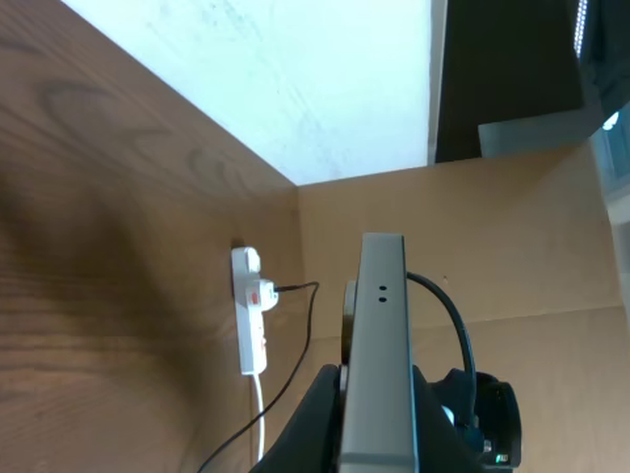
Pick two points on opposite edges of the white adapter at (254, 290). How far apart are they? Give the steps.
Physical size ≈ 20.4 cm
Endpoints: (251, 248), (262, 369)
Size in the image = √((262 − 251)² + (369 − 248)²) = 121 px
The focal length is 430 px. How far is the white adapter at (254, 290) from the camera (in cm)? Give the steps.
Distance = focal length × physical size / size in the image = 430 × 20.4 / 121 = 72.5 cm
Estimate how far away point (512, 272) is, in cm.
104.0
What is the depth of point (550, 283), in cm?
102.2
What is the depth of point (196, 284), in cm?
58.3
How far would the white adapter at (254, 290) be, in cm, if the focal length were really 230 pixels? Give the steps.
Distance = focal length × physical size / size in the image = 230 × 20.4 / 121 = 38.8 cm
